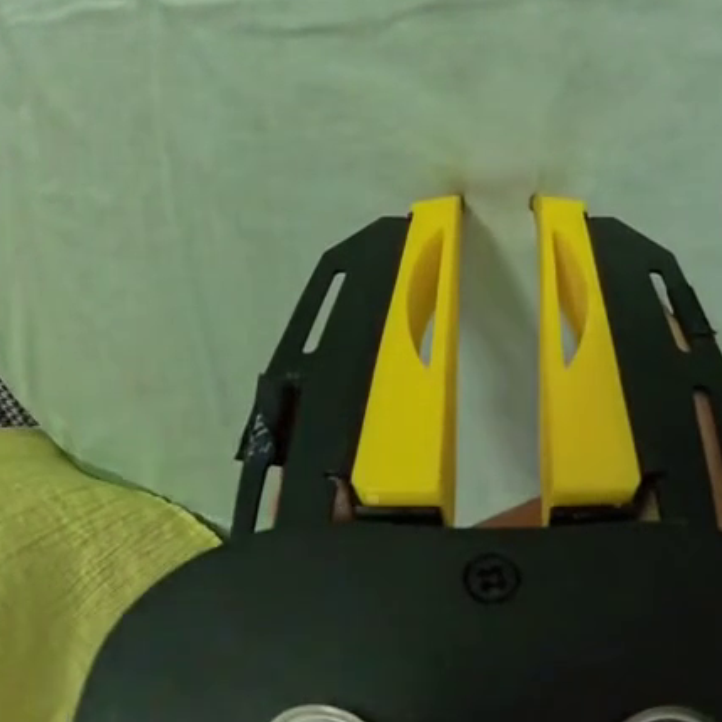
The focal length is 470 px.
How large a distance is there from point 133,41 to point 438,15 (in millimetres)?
177

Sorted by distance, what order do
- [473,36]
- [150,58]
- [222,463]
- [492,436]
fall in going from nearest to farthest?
1. [473,36]
2. [150,58]
3. [492,436]
4. [222,463]

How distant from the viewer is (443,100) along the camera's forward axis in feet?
0.616

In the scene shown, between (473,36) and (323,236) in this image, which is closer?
(473,36)

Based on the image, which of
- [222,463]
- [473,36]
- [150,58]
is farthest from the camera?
[222,463]

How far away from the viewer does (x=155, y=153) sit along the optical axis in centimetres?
25.2

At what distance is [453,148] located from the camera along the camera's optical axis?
0.199 meters

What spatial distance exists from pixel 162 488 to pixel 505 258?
0.388 metres

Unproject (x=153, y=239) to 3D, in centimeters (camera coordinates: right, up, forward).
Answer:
(-13.3, 6.7, 28.6)

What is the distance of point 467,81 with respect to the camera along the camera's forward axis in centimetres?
17.9

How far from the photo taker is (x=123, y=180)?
0.888 ft

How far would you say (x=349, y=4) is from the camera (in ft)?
0.575

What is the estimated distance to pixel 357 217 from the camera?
0.234 metres

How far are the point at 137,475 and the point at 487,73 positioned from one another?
457 millimetres

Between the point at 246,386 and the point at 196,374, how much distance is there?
0.137ft

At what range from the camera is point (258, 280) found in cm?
27.5

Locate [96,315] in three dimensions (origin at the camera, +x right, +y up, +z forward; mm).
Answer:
(-203, 23, 346)

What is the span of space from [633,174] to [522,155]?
0.055 metres

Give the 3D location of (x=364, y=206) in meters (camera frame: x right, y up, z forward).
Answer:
(0.000, 0.076, 0.229)

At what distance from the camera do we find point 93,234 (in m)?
0.304

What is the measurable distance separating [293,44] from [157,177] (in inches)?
4.63

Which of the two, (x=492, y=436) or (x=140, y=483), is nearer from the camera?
(x=492, y=436)

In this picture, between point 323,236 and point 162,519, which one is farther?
point 162,519
